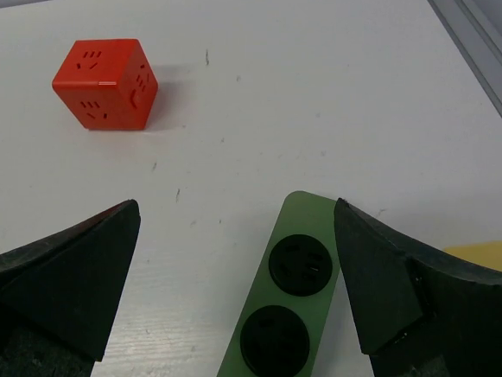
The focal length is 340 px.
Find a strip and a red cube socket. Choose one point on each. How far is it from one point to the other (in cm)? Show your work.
Strip: at (295, 290), depth: about 18.8 cm
Red cube socket: at (106, 83), depth: about 26.4 cm
Offset in the image plane: about 19.2 cm
Depth offset = 26.4 - 18.8 = 7.6 cm
Total distance = sqrt(offset in the image plane^2 + depth offset^2) = sqrt(19.2^2 + 7.6^2) = 20.6 cm
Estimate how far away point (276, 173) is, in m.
0.27
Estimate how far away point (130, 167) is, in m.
0.29
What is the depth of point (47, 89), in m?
0.35
